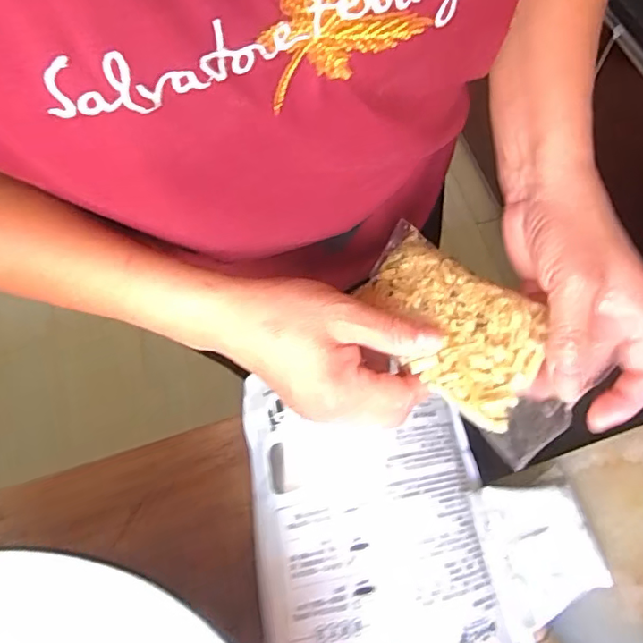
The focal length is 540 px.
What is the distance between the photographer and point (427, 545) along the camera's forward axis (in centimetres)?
33.7

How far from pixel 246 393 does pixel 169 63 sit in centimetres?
26.8

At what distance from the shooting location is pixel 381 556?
337 mm

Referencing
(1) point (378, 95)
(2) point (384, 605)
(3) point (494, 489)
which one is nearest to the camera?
(1) point (378, 95)

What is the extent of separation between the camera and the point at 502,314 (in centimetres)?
28.7

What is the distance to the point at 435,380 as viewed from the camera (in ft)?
0.958

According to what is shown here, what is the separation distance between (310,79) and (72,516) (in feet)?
1.150

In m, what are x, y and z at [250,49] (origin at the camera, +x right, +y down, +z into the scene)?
(-0.023, -0.092, 0.175)

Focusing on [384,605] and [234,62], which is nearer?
[234,62]

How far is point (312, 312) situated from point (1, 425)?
1.357 metres

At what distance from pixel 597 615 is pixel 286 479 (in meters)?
0.229

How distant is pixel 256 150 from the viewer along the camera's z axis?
21.4 cm

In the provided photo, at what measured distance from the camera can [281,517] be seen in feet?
1.197

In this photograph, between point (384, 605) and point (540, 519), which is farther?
point (540, 519)

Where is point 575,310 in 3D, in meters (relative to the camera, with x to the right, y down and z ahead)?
(0.123, -0.006, 0.254)

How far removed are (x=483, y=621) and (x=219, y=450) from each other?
8.11 inches

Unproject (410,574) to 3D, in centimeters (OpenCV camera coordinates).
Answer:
(5.3, 14.3, 33.1)

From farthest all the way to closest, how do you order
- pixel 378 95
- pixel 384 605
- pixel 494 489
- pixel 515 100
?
pixel 494 489 > pixel 384 605 > pixel 515 100 > pixel 378 95

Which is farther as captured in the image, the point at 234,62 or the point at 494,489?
the point at 494,489

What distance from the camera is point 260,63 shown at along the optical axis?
18.0 cm

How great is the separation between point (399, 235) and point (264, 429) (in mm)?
161

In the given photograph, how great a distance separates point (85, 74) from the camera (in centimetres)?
16.6

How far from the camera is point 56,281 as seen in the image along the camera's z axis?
0.954ft
